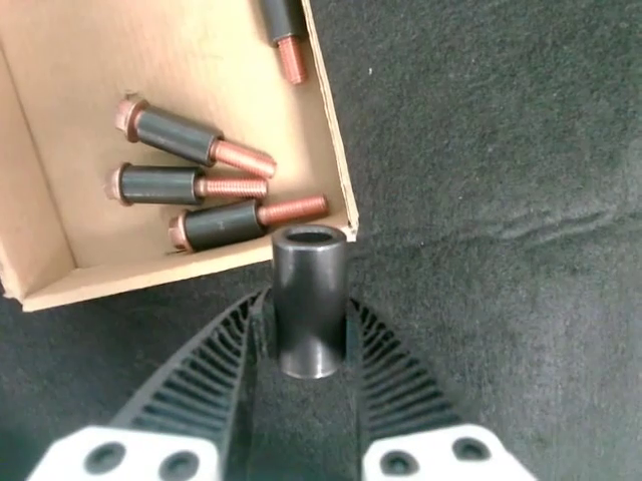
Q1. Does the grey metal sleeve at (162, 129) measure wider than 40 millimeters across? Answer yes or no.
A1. no

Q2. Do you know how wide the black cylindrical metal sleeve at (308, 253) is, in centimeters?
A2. ~2.0 centimeters

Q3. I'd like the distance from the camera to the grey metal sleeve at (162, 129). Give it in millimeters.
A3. ~202 millimeters

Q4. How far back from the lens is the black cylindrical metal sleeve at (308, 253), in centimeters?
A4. ~11.3 centimeters

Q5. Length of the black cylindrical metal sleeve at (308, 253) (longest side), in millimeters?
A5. ~42 millimeters

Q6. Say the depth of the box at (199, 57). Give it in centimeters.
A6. ~21.0 centimeters

